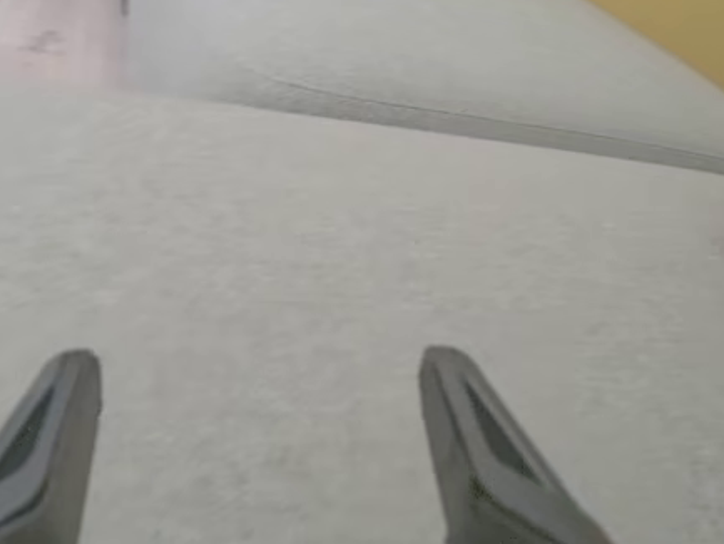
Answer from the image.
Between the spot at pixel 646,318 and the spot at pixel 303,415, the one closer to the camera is the spot at pixel 303,415.
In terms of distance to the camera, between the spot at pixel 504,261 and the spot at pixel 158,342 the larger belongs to the spot at pixel 504,261.
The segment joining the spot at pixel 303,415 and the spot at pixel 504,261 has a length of 0.13 m.
